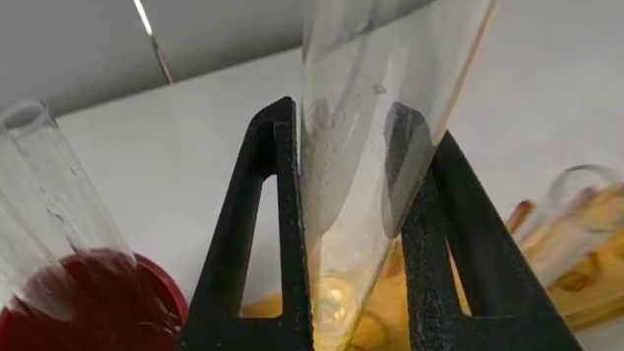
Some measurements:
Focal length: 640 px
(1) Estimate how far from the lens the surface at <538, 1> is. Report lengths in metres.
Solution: Estimated at 0.418 metres.
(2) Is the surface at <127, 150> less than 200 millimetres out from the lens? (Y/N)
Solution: N
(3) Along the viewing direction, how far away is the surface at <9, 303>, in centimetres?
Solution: Its depth is about 25.3 centimetres.
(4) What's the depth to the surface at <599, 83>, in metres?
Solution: Around 0.389 metres.
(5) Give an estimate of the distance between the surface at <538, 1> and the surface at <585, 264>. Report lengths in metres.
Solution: Straight line: 0.225 metres.
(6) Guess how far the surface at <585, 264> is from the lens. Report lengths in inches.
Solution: Looks like 10.1 inches.
